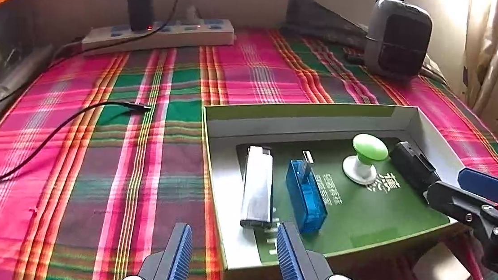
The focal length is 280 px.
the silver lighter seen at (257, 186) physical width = 21 mm
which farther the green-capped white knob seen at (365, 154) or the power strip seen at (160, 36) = the power strip
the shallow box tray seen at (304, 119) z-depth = 255 mm
